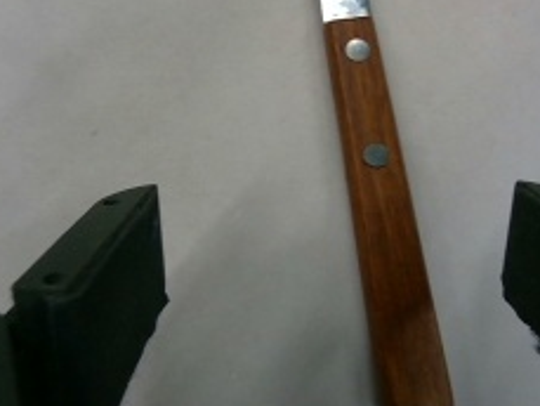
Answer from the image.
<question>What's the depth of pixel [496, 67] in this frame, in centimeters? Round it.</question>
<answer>About 14 centimeters.</answer>
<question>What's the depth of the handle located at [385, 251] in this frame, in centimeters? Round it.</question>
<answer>About 12 centimeters.</answer>
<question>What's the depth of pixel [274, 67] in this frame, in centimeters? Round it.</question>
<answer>About 14 centimeters.</answer>
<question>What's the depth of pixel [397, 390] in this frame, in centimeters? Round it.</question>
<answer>About 11 centimeters.</answer>
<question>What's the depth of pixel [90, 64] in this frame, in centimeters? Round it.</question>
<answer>About 14 centimeters.</answer>
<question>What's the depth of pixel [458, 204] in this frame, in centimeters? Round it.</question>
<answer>About 13 centimeters.</answer>
